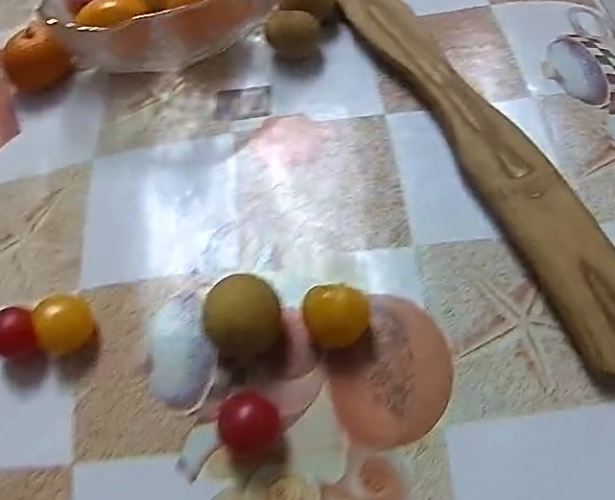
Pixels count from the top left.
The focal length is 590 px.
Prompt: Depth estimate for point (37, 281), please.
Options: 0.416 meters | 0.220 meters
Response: 0.220 meters

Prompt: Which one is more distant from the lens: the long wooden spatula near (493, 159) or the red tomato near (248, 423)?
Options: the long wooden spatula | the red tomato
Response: the long wooden spatula

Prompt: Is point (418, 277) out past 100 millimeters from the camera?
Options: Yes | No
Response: Yes

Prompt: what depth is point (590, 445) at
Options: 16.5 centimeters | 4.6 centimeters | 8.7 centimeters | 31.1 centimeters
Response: 16.5 centimeters

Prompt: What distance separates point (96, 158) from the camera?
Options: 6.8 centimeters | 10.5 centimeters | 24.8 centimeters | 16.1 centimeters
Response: 24.8 centimeters

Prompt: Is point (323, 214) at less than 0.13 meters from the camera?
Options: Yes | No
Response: No

